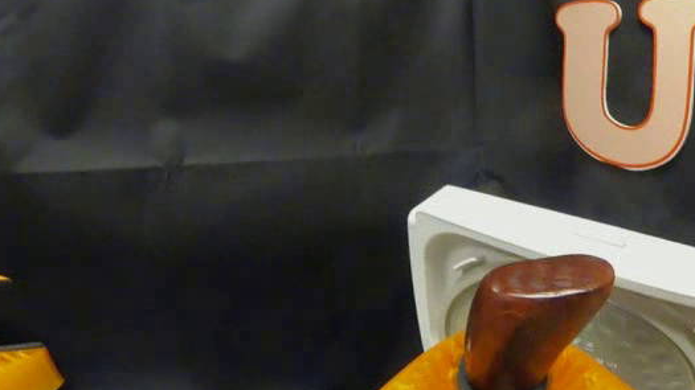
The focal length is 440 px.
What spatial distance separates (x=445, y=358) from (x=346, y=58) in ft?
2.734

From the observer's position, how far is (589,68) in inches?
22.86

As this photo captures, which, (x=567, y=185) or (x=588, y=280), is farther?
(x=567, y=185)

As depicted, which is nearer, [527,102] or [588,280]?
[588,280]

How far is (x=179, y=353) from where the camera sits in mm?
902

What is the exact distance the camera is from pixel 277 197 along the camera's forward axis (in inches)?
35.65

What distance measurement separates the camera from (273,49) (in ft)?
2.644

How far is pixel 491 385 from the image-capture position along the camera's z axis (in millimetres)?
100

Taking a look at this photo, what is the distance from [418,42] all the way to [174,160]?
1.920 feet

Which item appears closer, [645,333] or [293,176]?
[645,333]

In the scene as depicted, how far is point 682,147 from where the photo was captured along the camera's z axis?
44.4cm

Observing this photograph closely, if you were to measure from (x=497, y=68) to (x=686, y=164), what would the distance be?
0.481 m

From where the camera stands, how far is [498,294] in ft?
0.281

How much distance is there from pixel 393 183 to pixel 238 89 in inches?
16.44

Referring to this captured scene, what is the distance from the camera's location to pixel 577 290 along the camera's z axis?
0.080 metres

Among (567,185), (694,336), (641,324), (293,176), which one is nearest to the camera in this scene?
(694,336)

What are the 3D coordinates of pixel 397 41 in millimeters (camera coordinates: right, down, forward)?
(96, -377, 869)

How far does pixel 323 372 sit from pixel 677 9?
1.241 m

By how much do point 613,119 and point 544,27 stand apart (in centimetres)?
25.8

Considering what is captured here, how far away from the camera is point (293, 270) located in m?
0.970

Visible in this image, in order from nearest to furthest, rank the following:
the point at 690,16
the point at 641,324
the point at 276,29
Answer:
the point at 641,324, the point at 690,16, the point at 276,29

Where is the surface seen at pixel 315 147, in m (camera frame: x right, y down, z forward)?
(-0.069, -0.111, 0.899)

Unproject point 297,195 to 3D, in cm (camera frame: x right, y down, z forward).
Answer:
(-11.0, 0.2, 91.7)
